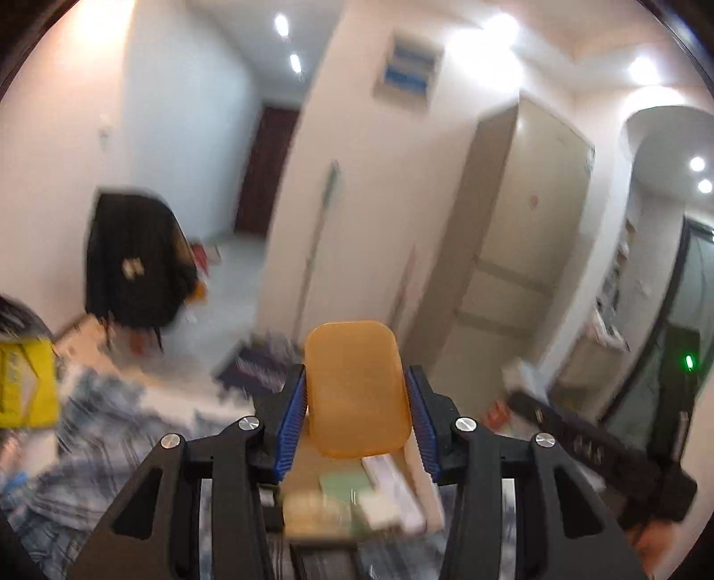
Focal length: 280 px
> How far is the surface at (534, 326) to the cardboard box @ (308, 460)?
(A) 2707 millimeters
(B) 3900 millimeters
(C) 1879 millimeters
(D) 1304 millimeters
D
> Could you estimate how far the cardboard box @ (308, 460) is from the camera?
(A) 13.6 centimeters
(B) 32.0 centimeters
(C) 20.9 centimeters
B
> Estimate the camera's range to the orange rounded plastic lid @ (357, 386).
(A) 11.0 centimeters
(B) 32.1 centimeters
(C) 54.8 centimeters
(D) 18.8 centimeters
A
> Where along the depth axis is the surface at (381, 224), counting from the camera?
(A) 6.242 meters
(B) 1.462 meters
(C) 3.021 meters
B
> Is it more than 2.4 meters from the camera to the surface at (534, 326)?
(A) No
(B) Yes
A
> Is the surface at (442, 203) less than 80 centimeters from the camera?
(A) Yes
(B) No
B
